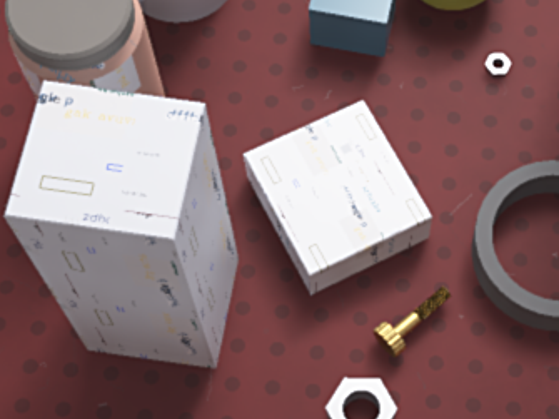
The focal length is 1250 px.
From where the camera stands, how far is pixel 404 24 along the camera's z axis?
768 mm

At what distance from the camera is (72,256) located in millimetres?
558

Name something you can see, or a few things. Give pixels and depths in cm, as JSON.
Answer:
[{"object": "jar", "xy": [80, 27], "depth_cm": 62.9}, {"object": "nut", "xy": [359, 391], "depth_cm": 66.1}, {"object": "box", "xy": [337, 196], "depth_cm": 68.9}]

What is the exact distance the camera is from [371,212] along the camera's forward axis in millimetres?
684

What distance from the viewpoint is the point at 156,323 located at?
24.67 inches
